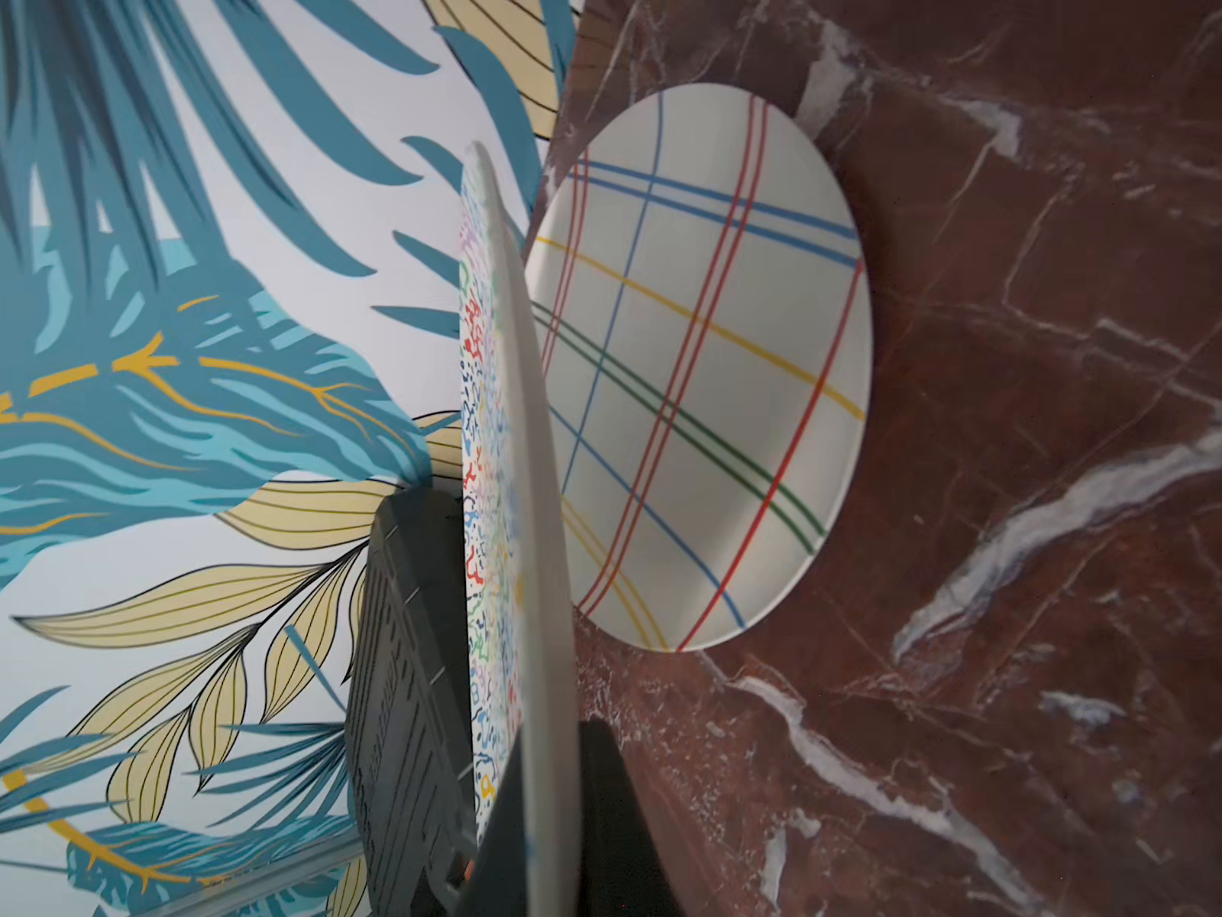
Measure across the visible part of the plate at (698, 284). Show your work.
Physical size ≈ 22.5 cm
Edge pixels: (670, 89), (746, 628)
Size in the image = √((746 − 670)² + (628 − 89)²) = 544 px
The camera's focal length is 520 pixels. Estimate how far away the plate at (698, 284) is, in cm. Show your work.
Depth = focal length × physical size / size in the image = 520 × 22.5 / 544 = 21.5 cm
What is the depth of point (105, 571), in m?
0.422
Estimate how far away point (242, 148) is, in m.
0.313
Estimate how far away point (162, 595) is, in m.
0.456
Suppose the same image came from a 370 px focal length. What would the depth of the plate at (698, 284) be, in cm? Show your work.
Depth = focal length × physical size / size in the image = 370 × 22.5 / 544 = 15.3 cm
